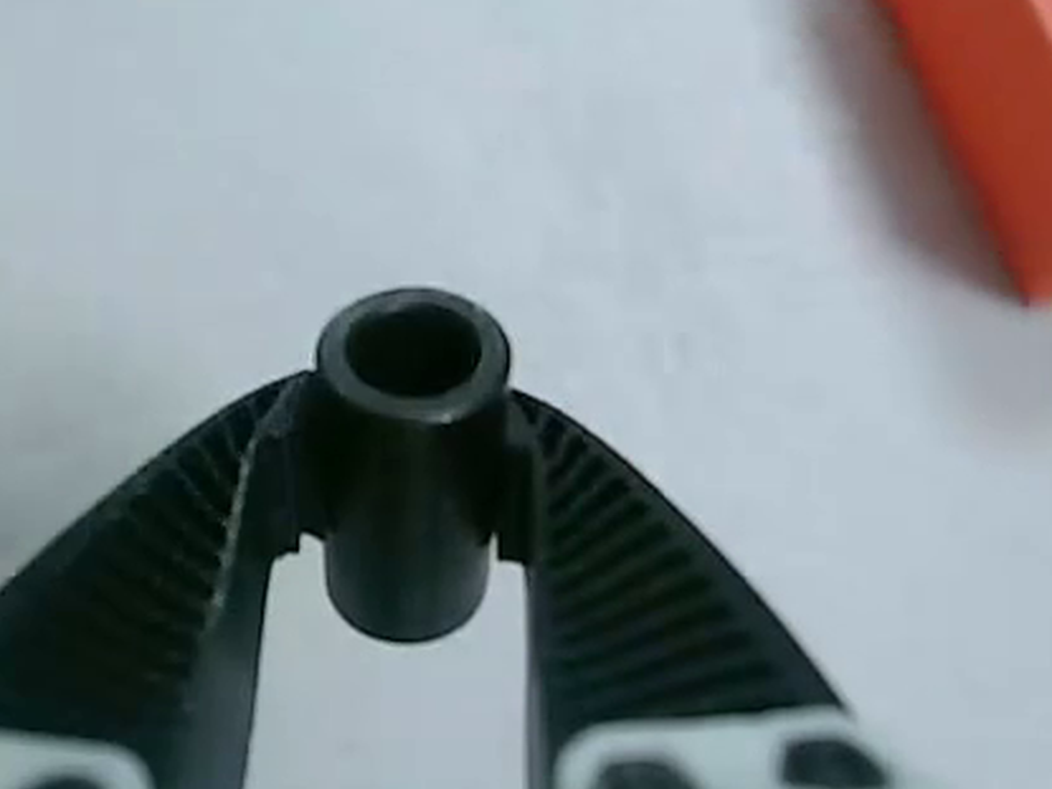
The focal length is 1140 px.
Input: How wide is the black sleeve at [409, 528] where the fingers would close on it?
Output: Somewhere near 1.0 in.
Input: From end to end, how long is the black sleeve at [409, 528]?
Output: 1.7 in, roughly.
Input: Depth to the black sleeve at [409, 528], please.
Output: That's 4.9 in.
